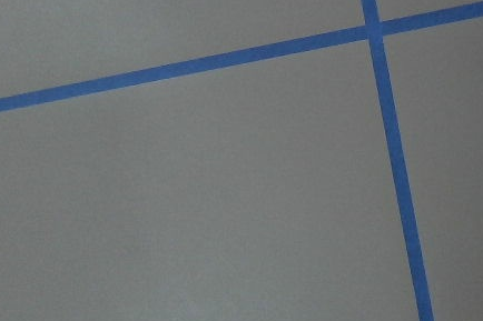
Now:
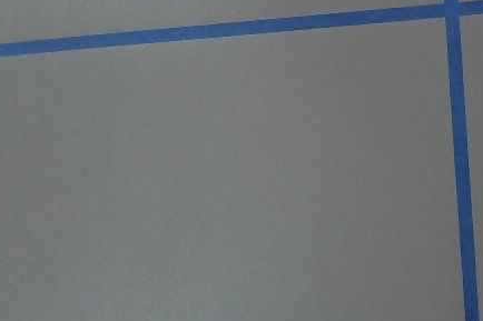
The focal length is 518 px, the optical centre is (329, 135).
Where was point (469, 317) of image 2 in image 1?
out of view
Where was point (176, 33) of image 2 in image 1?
[107, 84]
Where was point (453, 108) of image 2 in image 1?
[386, 129]
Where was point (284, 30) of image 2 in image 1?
[211, 69]
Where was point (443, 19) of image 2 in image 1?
[366, 41]
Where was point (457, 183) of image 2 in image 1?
[399, 203]
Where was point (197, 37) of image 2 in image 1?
[128, 85]
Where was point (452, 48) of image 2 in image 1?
[378, 69]
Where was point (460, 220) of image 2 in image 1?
[406, 239]
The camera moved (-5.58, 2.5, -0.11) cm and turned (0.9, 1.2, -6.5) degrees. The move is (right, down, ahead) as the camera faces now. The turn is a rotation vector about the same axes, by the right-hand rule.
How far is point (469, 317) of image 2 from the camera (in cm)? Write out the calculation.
In image 1: out of view, so can't triangulate
Depth by eye ≈ 37.0 cm
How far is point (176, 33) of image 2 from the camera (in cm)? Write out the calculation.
In image 1: (107, 84)
Lens distortion: small
With the camera's turn undone = (107, 84) rotated by (-0.9, -1.2, 6.5) degrees = (101, 66)
Shift in x = 101 - 176 = -75 px
Pixels from centre = 101 - 329 = -228 px
Depth = (focal length · move right - pixels from centre · move ahead) / shift = (518 · (-5.58) - (-228) · (-0.11)) / (-75) = (-2890.44 - 25.08) / (-75) = -2915.52 / (-75) = 38.9 cm
